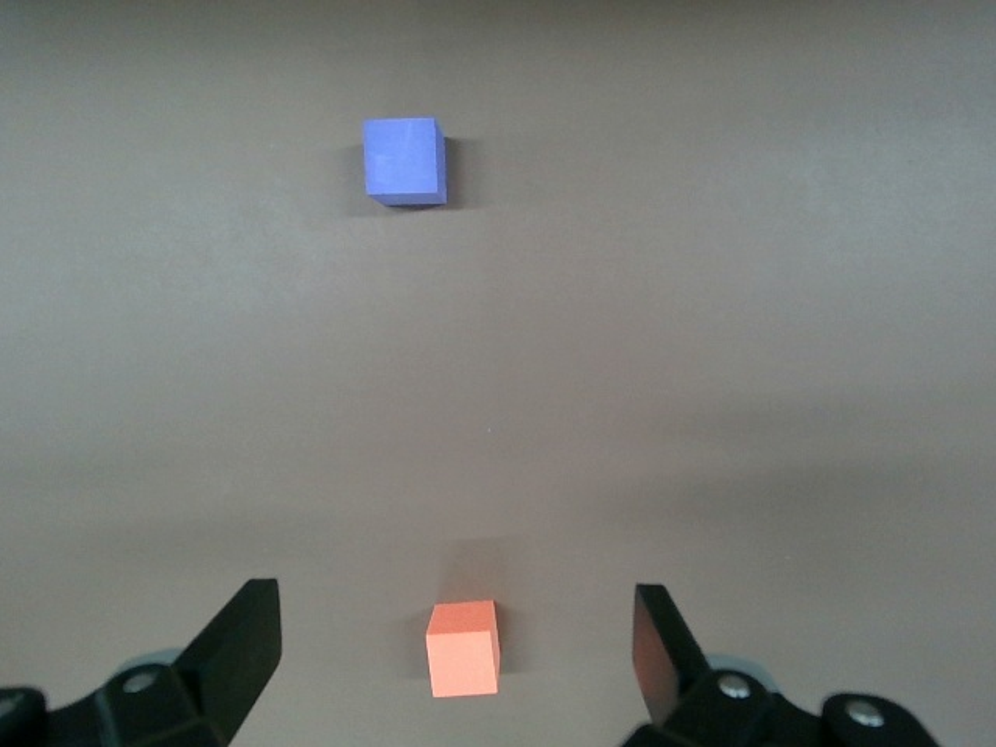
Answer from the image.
| TCP advance needed to reach the orange block at (464, 648) | 36.6 centimeters |
| offset from gripper axis to the purple block at (405, 161) | left 6.5 centimeters, up 19.6 centimeters |
